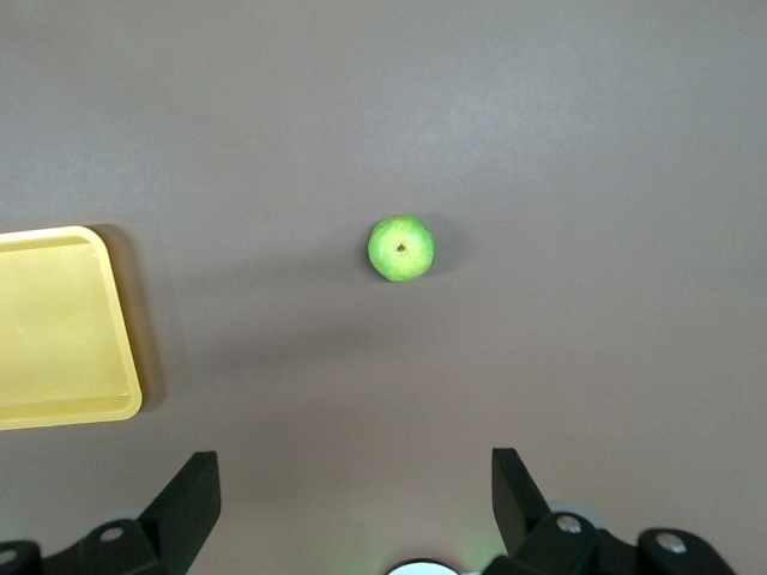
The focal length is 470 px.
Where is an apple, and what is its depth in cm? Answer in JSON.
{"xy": [400, 246], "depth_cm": 51.5}
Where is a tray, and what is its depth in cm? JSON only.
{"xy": [67, 368], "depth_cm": 63.8}
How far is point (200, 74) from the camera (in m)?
0.55
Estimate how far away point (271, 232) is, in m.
0.58
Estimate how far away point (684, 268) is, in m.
0.57
